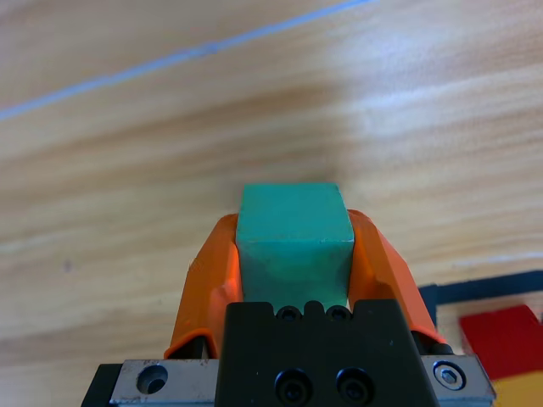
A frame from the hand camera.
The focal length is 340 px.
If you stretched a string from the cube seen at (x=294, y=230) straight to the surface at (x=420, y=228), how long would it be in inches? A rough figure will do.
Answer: 3 inches
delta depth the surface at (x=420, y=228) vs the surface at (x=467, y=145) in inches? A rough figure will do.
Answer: 1 inch
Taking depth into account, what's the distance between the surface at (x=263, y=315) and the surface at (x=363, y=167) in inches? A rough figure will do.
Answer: 4 inches
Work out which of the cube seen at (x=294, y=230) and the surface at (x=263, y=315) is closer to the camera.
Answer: the surface at (x=263, y=315)
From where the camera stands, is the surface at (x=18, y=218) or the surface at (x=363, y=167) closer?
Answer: the surface at (x=363, y=167)
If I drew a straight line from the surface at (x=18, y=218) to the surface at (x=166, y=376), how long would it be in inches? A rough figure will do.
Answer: 6 inches
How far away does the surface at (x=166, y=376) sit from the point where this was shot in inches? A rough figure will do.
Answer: 3 inches
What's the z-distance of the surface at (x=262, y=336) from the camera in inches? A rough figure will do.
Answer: 3 inches
